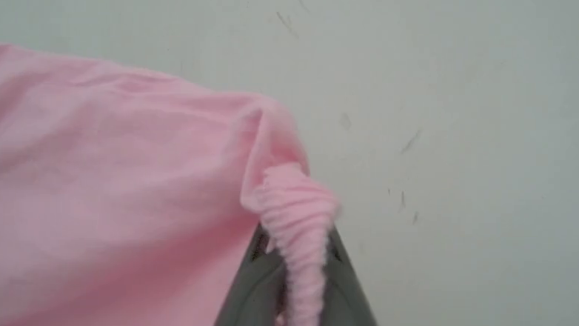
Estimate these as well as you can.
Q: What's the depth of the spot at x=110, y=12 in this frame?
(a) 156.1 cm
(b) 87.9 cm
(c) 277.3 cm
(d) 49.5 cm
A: (d)
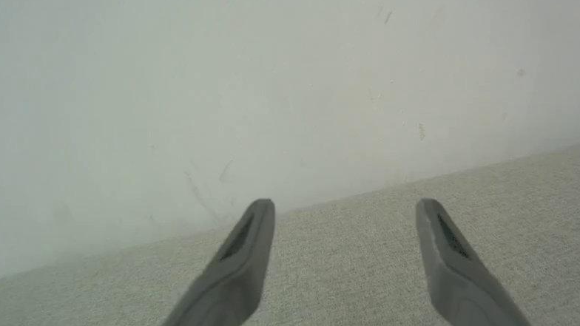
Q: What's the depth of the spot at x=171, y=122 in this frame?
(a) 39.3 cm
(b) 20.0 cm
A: (a)
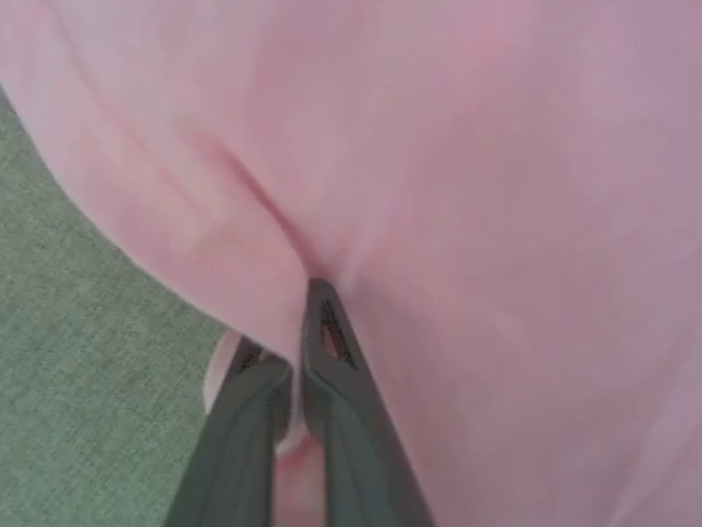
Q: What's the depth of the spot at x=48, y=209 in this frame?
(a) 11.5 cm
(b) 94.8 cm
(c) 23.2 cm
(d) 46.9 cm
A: (a)
